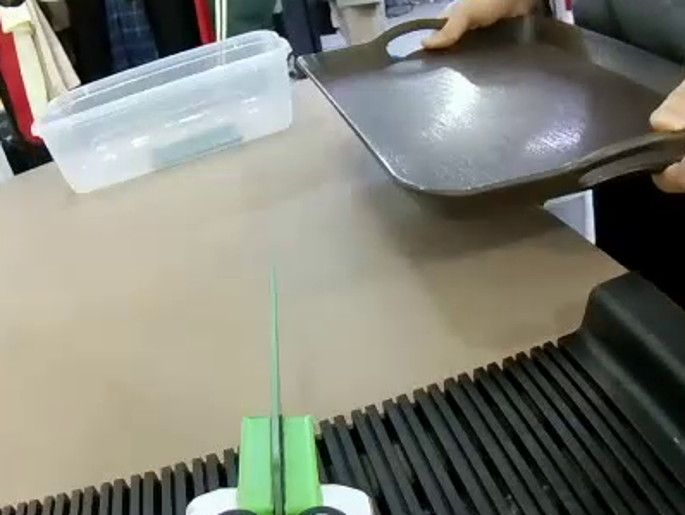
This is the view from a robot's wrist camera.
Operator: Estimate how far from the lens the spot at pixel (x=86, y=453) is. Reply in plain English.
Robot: Around 31.9 cm.
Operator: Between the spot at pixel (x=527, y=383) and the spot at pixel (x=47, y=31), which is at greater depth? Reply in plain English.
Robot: The spot at pixel (x=47, y=31) is farther.
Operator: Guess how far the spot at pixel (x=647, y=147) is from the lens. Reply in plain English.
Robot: It's roughly 30.9 cm from the lens.
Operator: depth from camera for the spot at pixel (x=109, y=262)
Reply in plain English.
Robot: I'd say 53.4 cm.
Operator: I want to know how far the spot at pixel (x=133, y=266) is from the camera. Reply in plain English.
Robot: Depth: 52.0 cm.
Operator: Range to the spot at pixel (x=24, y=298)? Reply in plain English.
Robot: 50.9 cm or so.
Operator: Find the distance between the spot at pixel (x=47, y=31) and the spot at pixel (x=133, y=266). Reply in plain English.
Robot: About 150.4 cm apart.
